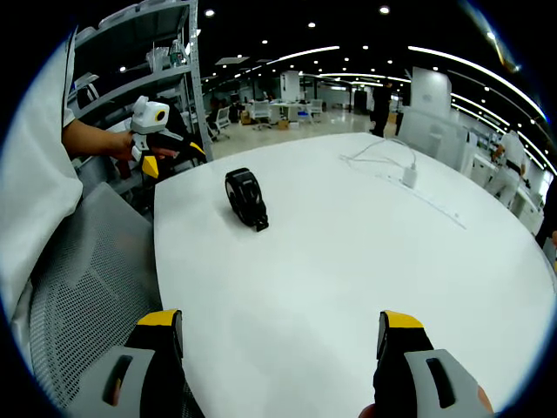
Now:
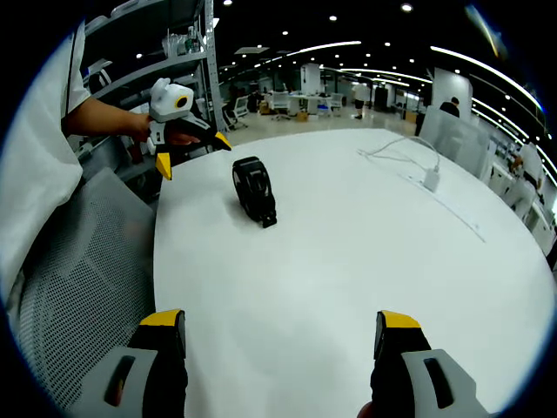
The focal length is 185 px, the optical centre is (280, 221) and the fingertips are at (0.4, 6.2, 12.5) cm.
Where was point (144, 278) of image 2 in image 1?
[146, 288]
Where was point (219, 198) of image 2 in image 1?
[213, 207]
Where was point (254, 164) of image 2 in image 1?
[245, 174]
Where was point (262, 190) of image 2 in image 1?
[254, 197]
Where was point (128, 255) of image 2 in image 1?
[130, 265]
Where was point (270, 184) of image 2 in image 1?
[260, 191]
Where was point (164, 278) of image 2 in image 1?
[166, 283]
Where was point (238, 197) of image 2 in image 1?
[231, 205]
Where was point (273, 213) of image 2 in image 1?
[265, 217]
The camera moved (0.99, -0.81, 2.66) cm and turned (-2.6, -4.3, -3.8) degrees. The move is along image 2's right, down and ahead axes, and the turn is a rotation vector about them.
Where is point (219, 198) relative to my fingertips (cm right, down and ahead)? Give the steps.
Match in image 1: (213, 207)
Lens distortion: small
With the camera's turn undone = (213, 207) rotated by (2.6, 4.3, 3.8) degrees = (229, 195)
Parallax in x = 229 - 219 = 10 px
Pixels from centre = 229 - 280 = -51 px
Depth = (focal length * move right - pixels from centre * move ahead) / parallax = (185 * 0.99 - (-51) * 2.66) / 10 = (183.15 - (-135.66)) / 10 = 318.81 / 10 = 31.9 cm
Right of the camera ~ -10.9 cm
Down from the camera ~ -4.0 cm
Offset = (right, down, depth) - fingertips = (-10.9, -4.0, 31.9) - (0.4, 6.2, 12.5) = (-11.3, -10.2, 19.4) cm
Would closing now pinch that exact spot? no
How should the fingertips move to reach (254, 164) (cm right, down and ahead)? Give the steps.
Match in image 1: (245, 174)
Lens distortion: small
With the camera's turn undone = (245, 174) rotated by (2.6, 4.3, 3.8) degrees = (262, 164)
Parallax in x = 262 - 254 = 8 px, too small to triangulate
Depth ~ 27.8 cm
Right of the camera ~ -4.0 cm
Down from the camera ~ -8.9 cm
Offset = (right, down, depth) - fingertips = (-4.0, -8.9, 27.8) - (0.4, 6.2, 12.5) = (-4.4, -15.1, 15.3) cm
Would closing now pinch that exact spot? no
